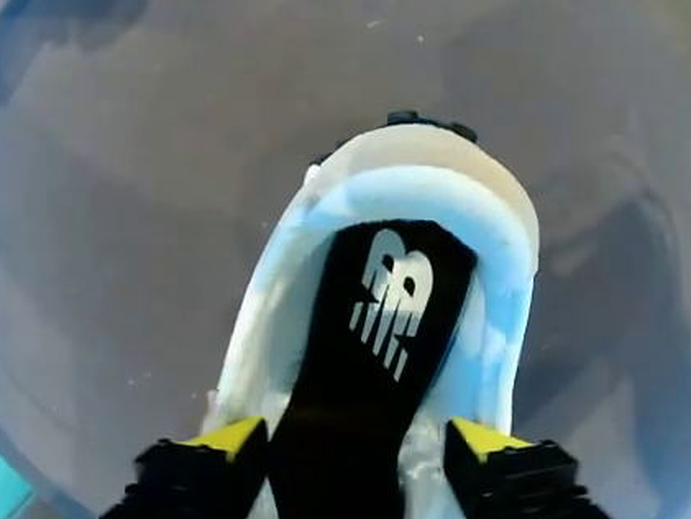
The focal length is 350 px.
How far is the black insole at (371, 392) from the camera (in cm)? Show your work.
Actual size ≈ 5.2 cm
Endpoints: (300, 373), (418, 405)
Size in the image = sqrt((418 - 300)^2 + (405 - 373)^2) = 122 px
Distance = focal length * actual size / size in the image = 350 * 5.2 / 122 = 14.9 cm
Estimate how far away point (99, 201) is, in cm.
16.6
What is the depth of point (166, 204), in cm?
16.8
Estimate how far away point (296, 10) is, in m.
0.14
